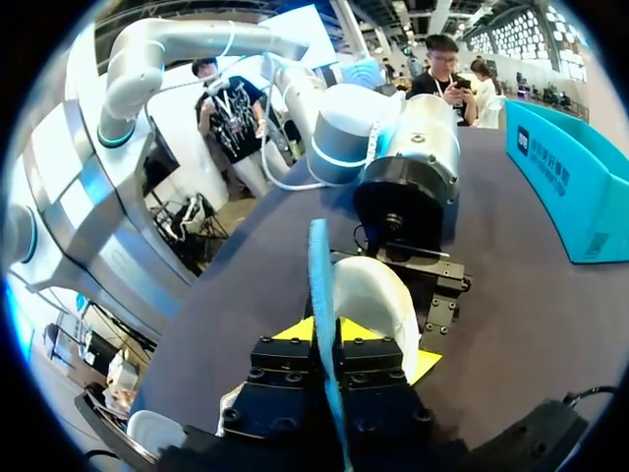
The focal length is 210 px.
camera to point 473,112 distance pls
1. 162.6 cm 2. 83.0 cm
2
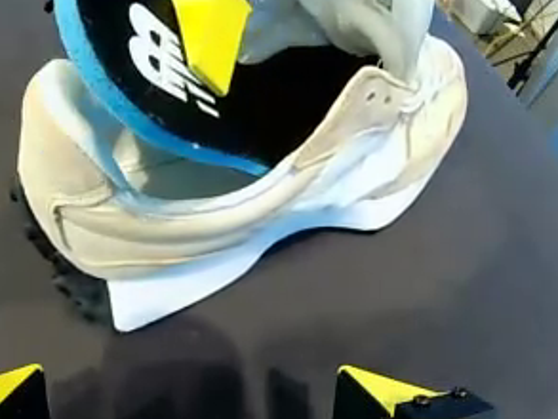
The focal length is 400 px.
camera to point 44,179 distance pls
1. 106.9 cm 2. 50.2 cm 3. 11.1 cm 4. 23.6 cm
3
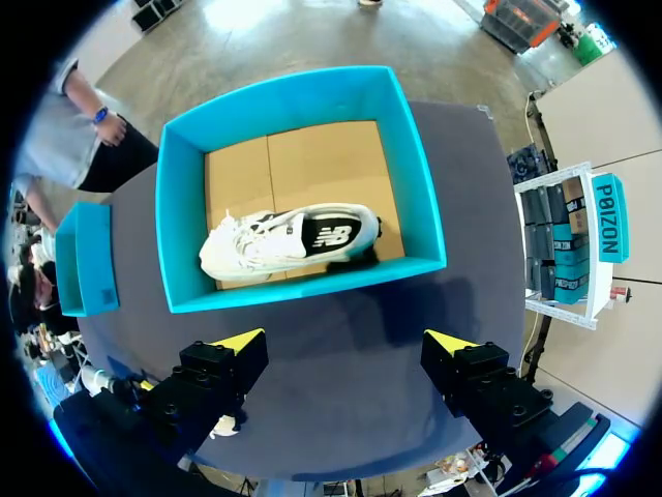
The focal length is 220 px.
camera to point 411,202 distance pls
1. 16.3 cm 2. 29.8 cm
2
